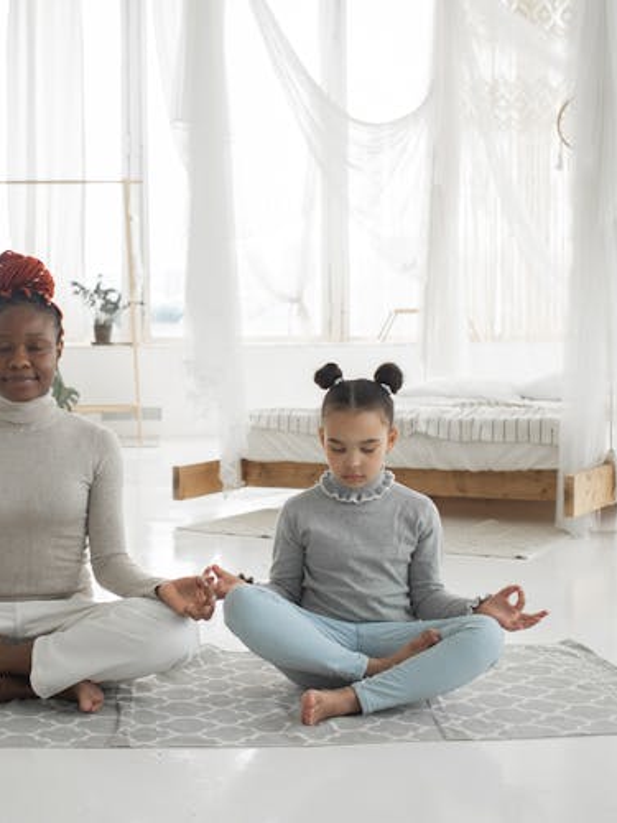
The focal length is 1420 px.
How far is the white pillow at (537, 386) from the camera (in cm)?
577.1
